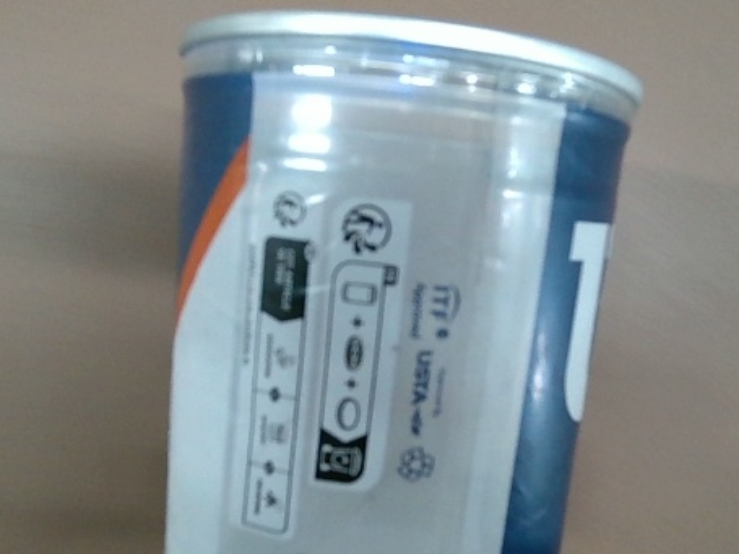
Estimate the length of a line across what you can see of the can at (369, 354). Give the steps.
Real span ≈ 6.2 cm
Edges: (174, 348), (588, 362)
Span in pixels = √((588 - 174)² + (362 - 348)²) = 414 px
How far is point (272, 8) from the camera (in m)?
0.181
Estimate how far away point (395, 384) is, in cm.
8.5
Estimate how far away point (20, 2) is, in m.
0.183
